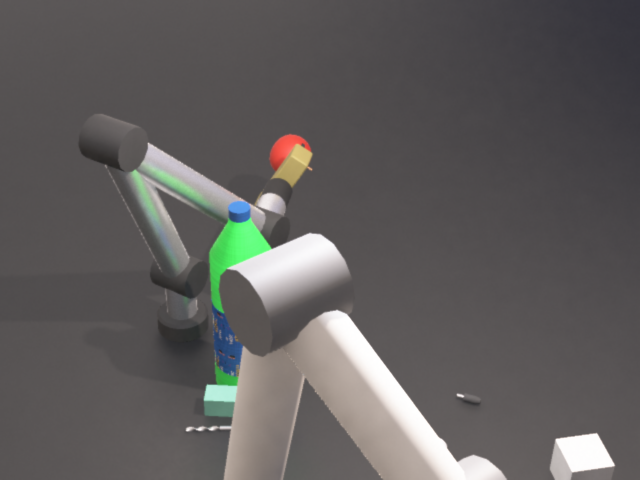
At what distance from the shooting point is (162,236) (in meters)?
1.56

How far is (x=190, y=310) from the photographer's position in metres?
1.69

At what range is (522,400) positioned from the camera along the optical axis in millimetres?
1613

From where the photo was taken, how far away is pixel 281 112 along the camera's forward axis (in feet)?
7.62

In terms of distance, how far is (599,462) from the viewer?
4.704ft

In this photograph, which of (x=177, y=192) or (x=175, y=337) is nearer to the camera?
(x=177, y=192)

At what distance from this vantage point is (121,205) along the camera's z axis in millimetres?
2021

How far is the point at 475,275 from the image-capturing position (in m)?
1.86

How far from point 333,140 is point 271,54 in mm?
423

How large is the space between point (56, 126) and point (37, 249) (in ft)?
1.44

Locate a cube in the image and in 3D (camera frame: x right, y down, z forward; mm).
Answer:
[581, 459], at (348, 292, 1438)

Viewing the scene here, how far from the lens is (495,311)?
1.78m

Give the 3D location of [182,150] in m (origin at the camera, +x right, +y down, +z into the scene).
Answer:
(-0.279, -0.181, 2.188)

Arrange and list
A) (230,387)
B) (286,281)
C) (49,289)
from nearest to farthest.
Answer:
(286,281)
(230,387)
(49,289)

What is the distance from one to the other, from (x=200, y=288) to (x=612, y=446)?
656 millimetres

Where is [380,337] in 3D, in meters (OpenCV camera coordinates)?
(0.097, 0.156, 1.725)

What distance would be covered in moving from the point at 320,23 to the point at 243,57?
10.56 inches

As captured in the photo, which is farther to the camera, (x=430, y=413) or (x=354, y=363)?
(x=430, y=413)
